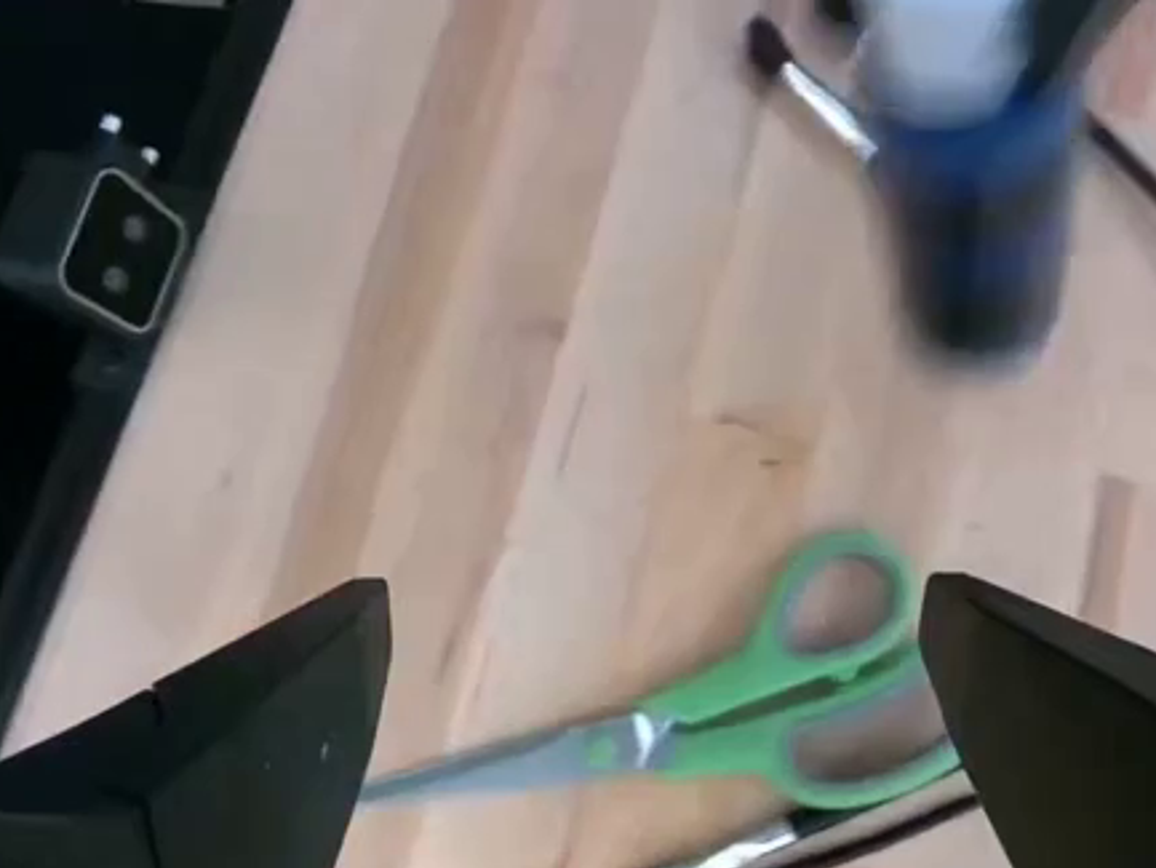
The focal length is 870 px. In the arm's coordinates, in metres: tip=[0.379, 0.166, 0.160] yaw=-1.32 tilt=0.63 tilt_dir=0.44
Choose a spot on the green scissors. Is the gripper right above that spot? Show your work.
Green scissors: pixel (674, 738)
Spot straight below the gripper: (703, 671)
Offset right in the picture: about -0.009 m
Offset up in the picture: about -0.019 m
Picture right, in the arm's axes = (cos(yaw), sin(yaw)) = (cos(-1.32), sin(-1.32)) = (0.248, -0.969)
Picture up, in the arm's axes = (-sin(yaw), cos(yaw)) = (0.969, 0.248)
Move = offset right * picture right + offset up * picture up = -0.009 * (0.248, -0.969) + (-0.019) * (0.969, 0.248) = (-0.021, 0.004) m
Goal = tip + move = (0.379, 0.166) + (-0.021, 0.004) = (0.358, 0.170) m
Distance to move = sqrt((-0.021)^2 + 0.004^2) = 0.021 m
Lined up (within 0.02 m)? 0.021 >= 0.02, so no
